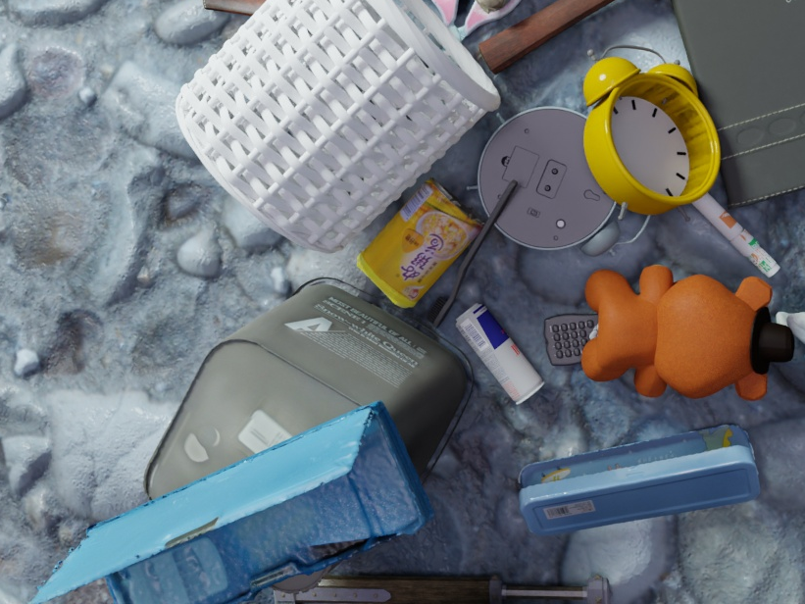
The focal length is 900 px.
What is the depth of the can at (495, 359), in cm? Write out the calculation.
Edges: (466, 311), (532, 396)
True size ≈ 9.7 cm
Size in pixels = √((532 - 466)² + (396 - 311)²) = 108 px
Distance = focal length · true size / size in pixels = 900 · 9.7 / 108 = 80.8 cm
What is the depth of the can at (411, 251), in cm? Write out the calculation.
Edges: (457, 202), (378, 288)
True size ≈ 10.3 cm
Size in pixels = √((457 - 378)² + (288 - 202)²) = 117 px
Distance = focal length · true size / size in pixels = 900 · 10.3 / 117 = 79.2 cm
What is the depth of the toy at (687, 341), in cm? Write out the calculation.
Edges: (585, 343), (791, 357)
True size ≈ 17.1 cm
Size in pixels = √((791 - 585)² + (357 - 343)²) = 206 px
Distance = focal length · true size / size in pixels = 900 · 17.1 / 206 = 74.7 cm
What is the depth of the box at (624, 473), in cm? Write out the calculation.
Edges: (520, 505), (754, 458)
True size ≈ 21.3 cm
Size in pixels = √((754 - 520)² + (505 - 458)²) = 239 px
Distance = focal length · true size / size in pixels = 900 · 21.3 / 239 = 80.2 cm
